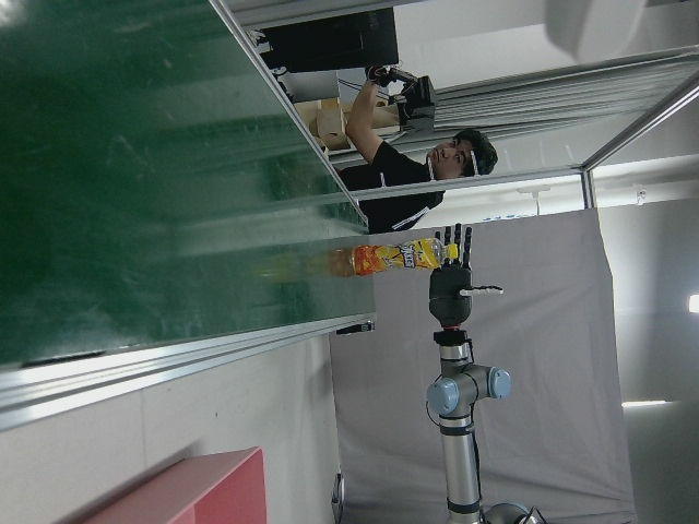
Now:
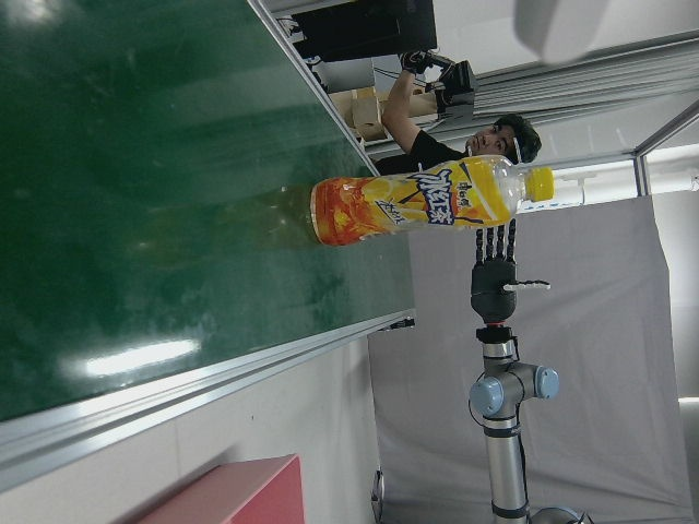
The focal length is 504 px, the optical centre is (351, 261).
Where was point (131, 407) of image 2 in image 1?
[122, 373]
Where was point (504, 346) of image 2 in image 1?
[459, 349]
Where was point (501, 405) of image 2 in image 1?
[457, 404]
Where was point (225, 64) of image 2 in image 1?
[202, 79]
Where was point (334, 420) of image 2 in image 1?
[296, 422]
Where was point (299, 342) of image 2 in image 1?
[265, 333]
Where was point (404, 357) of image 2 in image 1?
[365, 361]
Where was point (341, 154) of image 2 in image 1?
[307, 164]
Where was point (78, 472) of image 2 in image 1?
[49, 459]
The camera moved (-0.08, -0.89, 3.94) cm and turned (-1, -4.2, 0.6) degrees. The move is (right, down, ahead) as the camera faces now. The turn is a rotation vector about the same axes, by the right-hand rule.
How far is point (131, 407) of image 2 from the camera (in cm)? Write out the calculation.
Match in image 1: (122, 373)
Lens distortion: small
Without the rotation = (122, 373) rotated by (1, 4.2, -0.6) degrees = (167, 363)
Disparity in y = 363 - 407 = -44 px
Pixels from centre = 363 - 261 = 102 px
Depth = (focal length · move down - pixels from centre · move ahead) / disparity = (504 · (-0.89) - 102 · 3.94) / (-44) = (-448.56 - 401.88) / (-44) = -850.44 / (-44) = 19.3 cm
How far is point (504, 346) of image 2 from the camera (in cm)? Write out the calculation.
Match in image 1: (459, 349)
Lens distortion: small
Without the rotation = (459, 349) rotated by (1, 4.2, -0.6) degrees = (499, 340)
Disparity in y = 340 - 346 = -6 px, too small to triangulate
Estimated depth ≈ 123.8 cm
